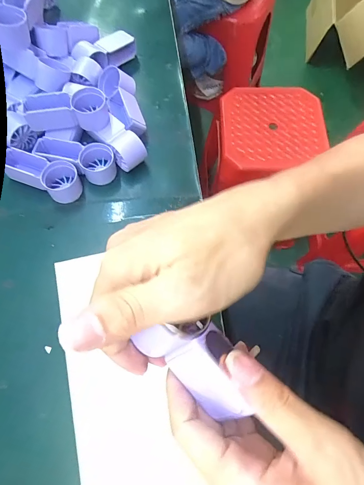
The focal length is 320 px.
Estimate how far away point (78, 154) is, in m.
0.370
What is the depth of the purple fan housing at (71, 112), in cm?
37.8
